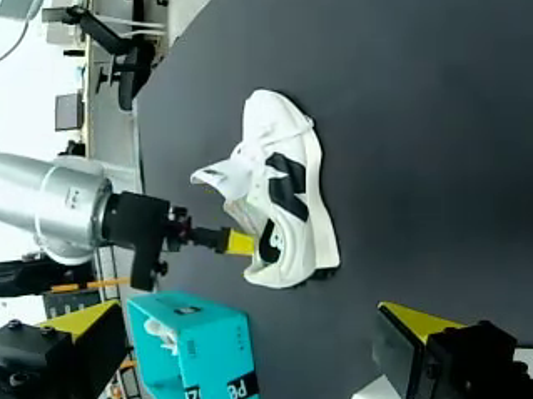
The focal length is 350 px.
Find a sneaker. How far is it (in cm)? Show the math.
Pixel: (266, 182)
Opposite edges: (242, 135), (318, 270)
Size in the image = sqrt((318 - 242)**2 + (270 - 135)**2) = 155 px
Physical size ~ 21.4 cm
Distance = focal length * physical size / size in the image = 350 * 21.4 / 155 = 48.3 cm
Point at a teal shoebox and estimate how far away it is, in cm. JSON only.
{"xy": [204, 384], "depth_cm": 58.8}
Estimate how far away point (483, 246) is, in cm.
29.2
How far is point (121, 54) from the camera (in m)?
2.468
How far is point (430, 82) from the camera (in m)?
0.337
